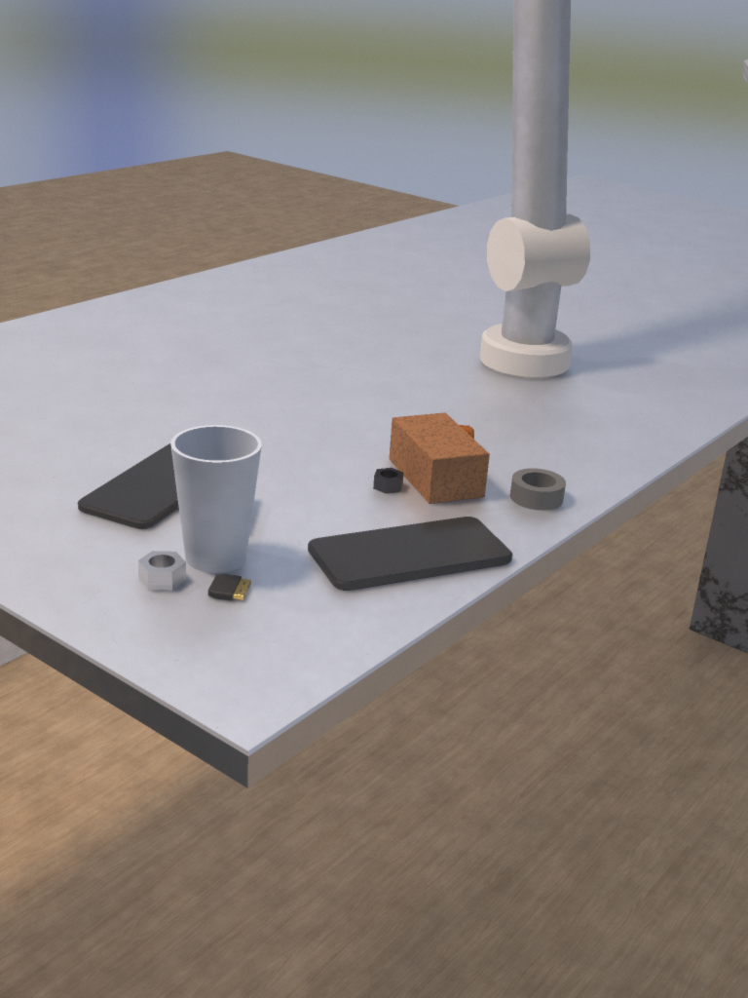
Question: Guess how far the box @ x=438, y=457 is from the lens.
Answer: approximately 1091 mm

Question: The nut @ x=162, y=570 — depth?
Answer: approximately 940 mm

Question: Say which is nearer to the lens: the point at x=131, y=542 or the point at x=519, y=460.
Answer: the point at x=131, y=542

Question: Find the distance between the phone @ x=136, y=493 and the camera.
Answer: approximately 1072 mm

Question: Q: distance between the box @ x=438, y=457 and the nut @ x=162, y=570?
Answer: approximately 284 mm

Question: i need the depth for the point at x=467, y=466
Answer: approximately 1105 mm

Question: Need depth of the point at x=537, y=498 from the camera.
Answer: approximately 1106 mm

